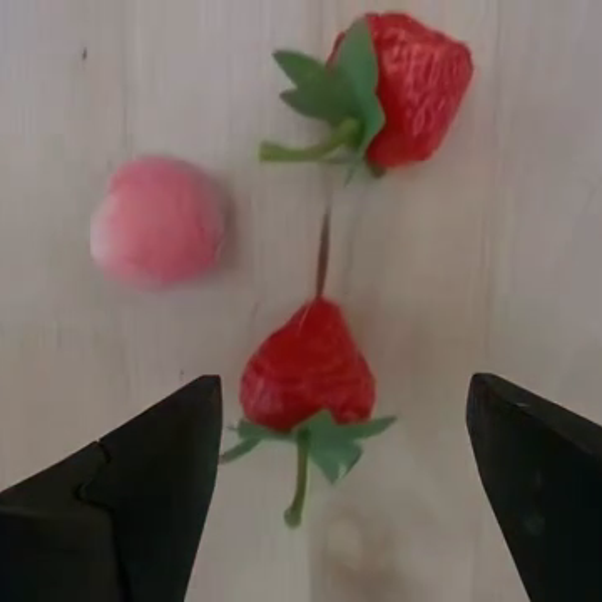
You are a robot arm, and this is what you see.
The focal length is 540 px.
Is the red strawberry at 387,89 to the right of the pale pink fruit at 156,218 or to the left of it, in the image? Right
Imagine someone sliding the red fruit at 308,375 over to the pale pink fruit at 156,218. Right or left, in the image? Left
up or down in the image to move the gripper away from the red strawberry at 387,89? Down
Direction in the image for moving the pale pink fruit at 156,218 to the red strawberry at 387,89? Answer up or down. Up
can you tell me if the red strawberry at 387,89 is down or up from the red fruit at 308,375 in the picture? Up
